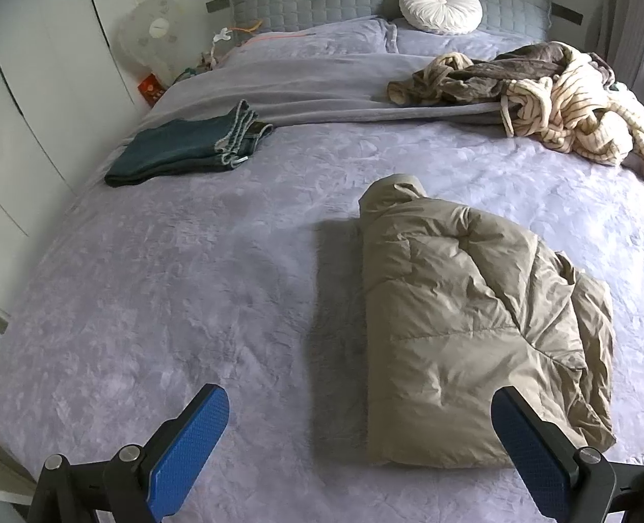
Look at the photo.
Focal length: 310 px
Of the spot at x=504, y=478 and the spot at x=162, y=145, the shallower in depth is the spot at x=504, y=478.
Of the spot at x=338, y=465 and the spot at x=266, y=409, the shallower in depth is the spot at x=338, y=465.
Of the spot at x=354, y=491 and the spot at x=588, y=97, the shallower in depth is the spot at x=354, y=491.
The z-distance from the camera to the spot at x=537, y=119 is 54 cm.
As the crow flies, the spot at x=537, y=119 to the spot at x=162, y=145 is 92 cm.
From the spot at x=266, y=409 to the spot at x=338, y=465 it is 11 cm.
